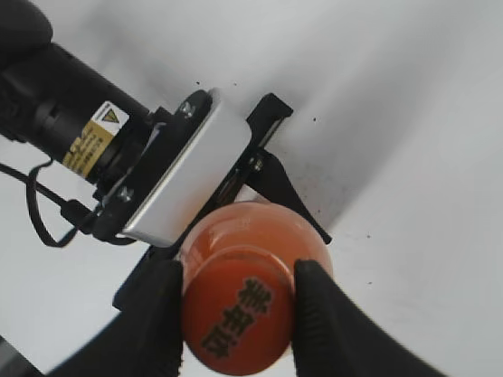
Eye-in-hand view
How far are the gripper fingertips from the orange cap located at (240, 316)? 0.017 m
